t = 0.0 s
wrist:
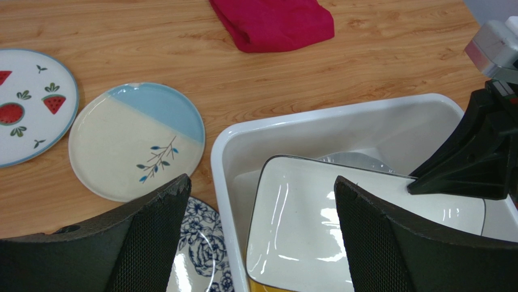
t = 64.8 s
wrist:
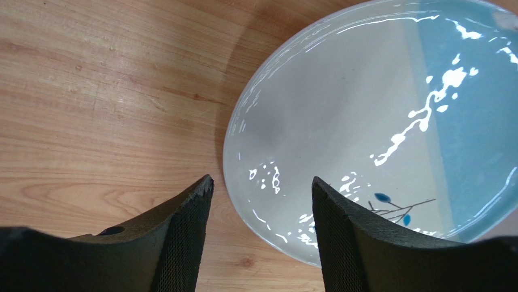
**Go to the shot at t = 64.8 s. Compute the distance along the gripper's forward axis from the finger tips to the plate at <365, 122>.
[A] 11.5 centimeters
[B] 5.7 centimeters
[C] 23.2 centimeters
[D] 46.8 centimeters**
B

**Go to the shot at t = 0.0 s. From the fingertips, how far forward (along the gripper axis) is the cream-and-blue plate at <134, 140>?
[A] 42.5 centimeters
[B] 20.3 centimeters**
B

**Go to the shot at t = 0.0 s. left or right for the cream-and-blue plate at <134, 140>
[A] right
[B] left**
B

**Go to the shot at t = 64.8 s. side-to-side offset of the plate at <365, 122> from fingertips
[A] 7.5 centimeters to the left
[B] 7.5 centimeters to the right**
B

